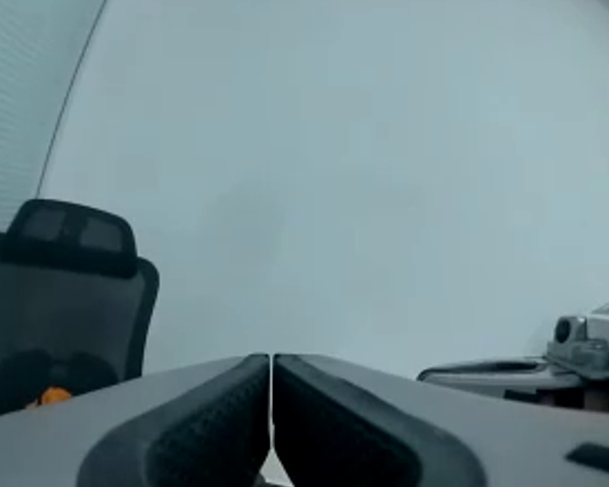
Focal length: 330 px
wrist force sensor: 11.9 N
How far back from the lens is pixel column 156, row 213? Answer: Somewhere near 1042 mm.
Ranking pixel column 519, row 266 and the chair @ column 65, row 291 by distance from the camera, which comes out farther? Answer: My answer is pixel column 519, row 266.
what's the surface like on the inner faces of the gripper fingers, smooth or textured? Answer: The dark inner pads have a bumpy, textured surface.
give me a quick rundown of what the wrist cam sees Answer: Two gripper fingers with dark pads point forward at the bottom of the view, facing a big plain pale wall. A dark mesh-backed seat with a headrest is on the left with a bit of orange near its lower part, and some grey mechanical-looking hardware is at the right edge.
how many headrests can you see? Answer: There is one headrest.
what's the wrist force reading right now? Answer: The wrist force sensor reads 11.9 N.
